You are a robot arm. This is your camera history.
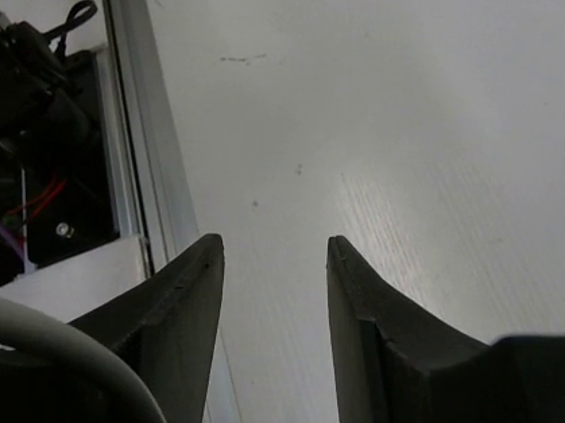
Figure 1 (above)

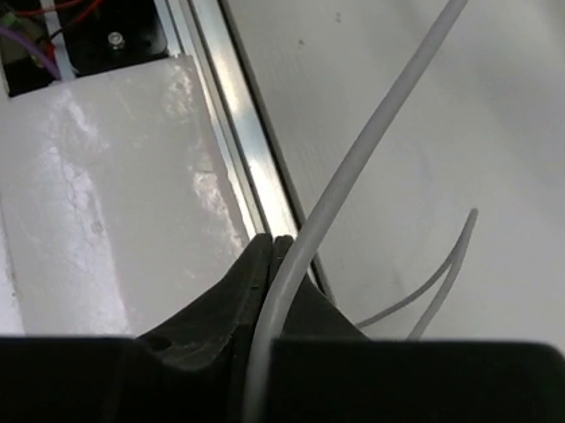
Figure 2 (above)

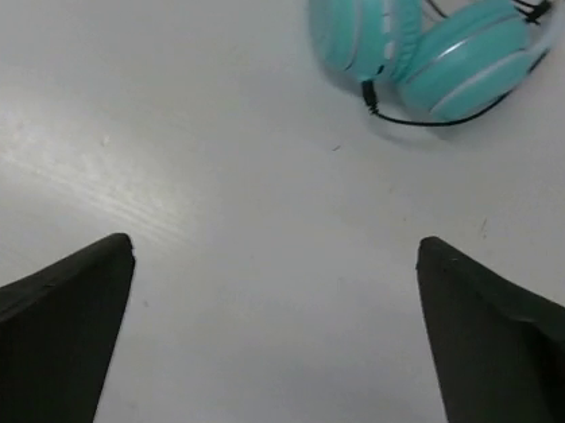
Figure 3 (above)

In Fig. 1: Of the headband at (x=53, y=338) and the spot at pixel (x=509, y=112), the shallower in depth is the headband at (x=53, y=338).
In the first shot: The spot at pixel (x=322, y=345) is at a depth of 13 in.
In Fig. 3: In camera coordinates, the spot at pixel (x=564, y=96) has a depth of 15 in.
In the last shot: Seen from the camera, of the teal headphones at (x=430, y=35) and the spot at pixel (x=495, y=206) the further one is the spot at pixel (x=495, y=206).
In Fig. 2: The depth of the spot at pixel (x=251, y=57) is 16 in.
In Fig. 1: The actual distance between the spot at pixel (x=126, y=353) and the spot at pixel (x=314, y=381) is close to 10 in.
